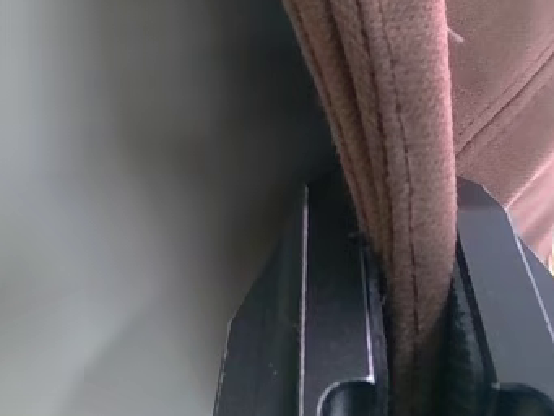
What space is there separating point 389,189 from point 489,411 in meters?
0.023

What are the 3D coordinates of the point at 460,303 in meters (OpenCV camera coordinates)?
(0.019, 0.010, 0.066)

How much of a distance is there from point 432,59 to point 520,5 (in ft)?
0.223

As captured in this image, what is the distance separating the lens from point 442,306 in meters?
0.069

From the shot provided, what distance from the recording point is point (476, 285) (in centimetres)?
6.5

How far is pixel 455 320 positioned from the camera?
2.61 inches

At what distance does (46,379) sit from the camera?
0.089 meters

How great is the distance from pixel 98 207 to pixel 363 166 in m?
0.045

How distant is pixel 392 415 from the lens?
2.82 inches

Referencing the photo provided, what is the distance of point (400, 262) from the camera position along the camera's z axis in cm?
6.7

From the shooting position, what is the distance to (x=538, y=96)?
0.386 feet

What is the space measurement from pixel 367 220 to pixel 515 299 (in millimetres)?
17

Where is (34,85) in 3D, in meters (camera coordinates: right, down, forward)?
(-0.034, -0.017, 0.088)

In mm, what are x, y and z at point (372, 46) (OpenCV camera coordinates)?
(9, -16, 61)

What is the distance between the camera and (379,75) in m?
0.062

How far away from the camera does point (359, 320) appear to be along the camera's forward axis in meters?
0.063
